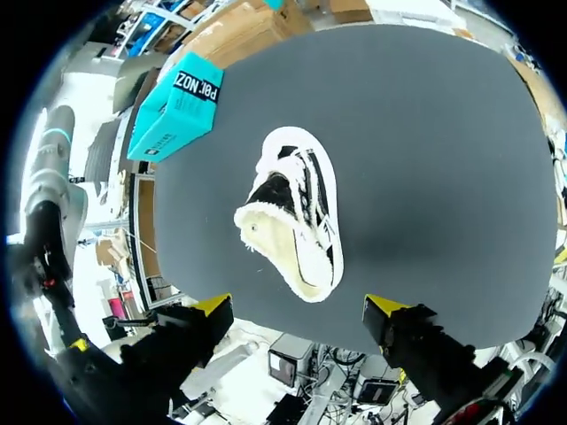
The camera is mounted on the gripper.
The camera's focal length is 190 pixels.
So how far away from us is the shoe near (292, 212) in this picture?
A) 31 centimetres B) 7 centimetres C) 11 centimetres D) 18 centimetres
D) 18 centimetres
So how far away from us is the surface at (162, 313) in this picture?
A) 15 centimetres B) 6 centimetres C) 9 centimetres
B) 6 centimetres
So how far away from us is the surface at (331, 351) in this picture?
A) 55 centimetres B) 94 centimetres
B) 94 centimetres
